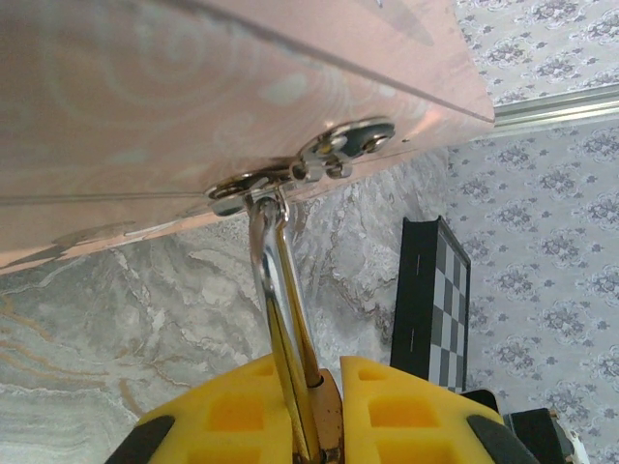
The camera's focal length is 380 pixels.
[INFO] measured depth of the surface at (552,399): 21.0 in.
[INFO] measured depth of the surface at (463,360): 19.8 in.
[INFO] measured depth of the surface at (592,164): 24.0 in.
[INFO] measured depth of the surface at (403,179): 17.5 in.
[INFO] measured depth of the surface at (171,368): 6.7 in.
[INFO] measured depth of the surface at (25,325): 4.9 in.
